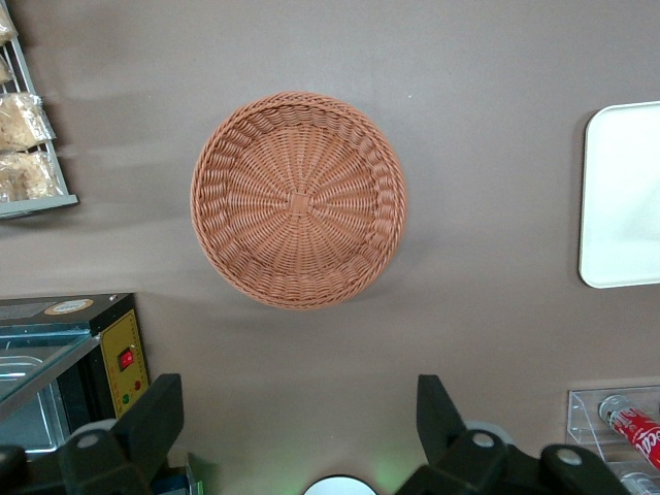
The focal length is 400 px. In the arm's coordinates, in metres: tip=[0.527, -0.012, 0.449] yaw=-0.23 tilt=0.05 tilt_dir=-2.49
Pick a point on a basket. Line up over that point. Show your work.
Basket: at (299, 193)
Going straight down, the gripper lands at: (331, 229)
Offset right in the image ≈ -0.045 m
Offset up in the image ≈ 0.053 m
Image right, in the arm's axes = (cos(yaw), sin(yaw)) = (cos(-0.23), sin(-0.23)) = (0.974, -0.228)
Image up, in the arm's axes = (-sin(yaw), cos(yaw)) = (0.228, 0.974)
Move = offset right × image right + offset up × image up = -0.045 × (0.974, -0.228) + 0.053 × (0.228, 0.974) = (-0.032, 0.062) m
Target = tip + move = (0.527, -0.012) + (-0.032, 0.062) = (0.495, 0.050) m
Length of the move = √((-0.032)² + 0.062²) = 0.070 m
Lined up already (within 0.02 m)? 0.070 ≥ 0.02, so no
